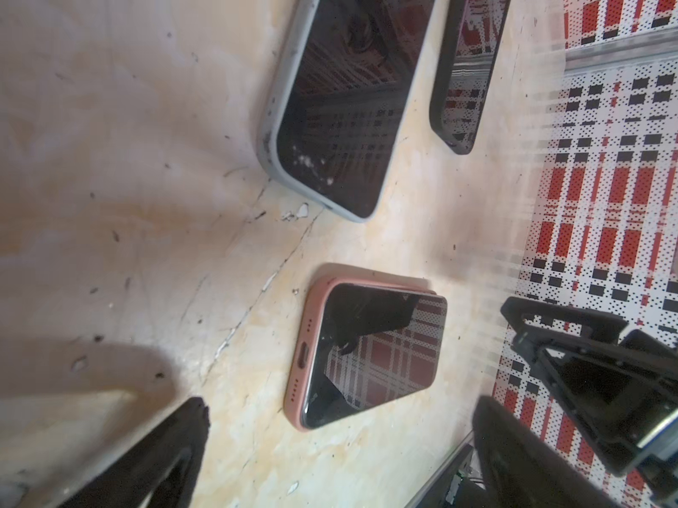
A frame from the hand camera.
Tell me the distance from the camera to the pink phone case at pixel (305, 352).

0.141 metres

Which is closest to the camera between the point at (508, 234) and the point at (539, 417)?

the point at (508, 234)

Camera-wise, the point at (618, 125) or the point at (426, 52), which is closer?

the point at (426, 52)

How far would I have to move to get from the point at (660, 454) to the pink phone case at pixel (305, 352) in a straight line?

0.198 metres

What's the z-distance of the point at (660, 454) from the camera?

0.154 metres

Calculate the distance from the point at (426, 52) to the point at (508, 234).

0.360 metres

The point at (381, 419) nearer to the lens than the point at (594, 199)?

yes

